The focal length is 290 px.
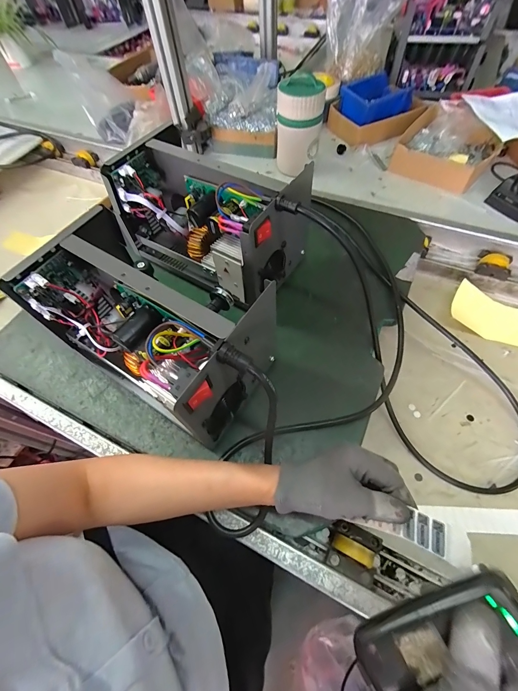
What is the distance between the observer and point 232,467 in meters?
0.31

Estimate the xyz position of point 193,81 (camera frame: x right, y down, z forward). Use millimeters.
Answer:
(-158, -640, 714)

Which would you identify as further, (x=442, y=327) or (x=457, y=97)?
(x=457, y=97)

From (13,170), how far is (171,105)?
51.6cm

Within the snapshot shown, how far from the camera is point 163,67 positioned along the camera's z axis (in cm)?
57.4

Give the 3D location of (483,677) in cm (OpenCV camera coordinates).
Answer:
(12.8, 18.9, 16.8)

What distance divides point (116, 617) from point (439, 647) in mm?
226

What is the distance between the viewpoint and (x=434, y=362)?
1.713ft

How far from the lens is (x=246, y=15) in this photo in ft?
4.82

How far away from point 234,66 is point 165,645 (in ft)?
3.53

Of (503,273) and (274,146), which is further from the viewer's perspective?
(274,146)

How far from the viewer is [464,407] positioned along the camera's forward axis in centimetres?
47.9

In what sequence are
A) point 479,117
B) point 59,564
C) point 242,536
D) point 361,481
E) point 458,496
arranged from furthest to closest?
point 479,117 > point 458,496 > point 242,536 > point 361,481 > point 59,564

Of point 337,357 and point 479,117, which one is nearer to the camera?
point 337,357

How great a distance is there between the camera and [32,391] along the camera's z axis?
439 mm

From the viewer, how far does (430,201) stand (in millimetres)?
626

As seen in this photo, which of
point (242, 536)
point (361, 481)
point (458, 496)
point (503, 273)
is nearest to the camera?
point (361, 481)

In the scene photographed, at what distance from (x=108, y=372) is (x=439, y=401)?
52.8 cm

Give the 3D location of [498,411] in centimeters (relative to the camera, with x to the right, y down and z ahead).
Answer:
(38.3, 10.6, 47.1)

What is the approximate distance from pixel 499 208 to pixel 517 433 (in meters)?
0.44

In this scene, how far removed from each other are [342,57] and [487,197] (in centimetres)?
51.4

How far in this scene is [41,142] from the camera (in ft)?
2.79

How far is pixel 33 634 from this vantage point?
18.1cm
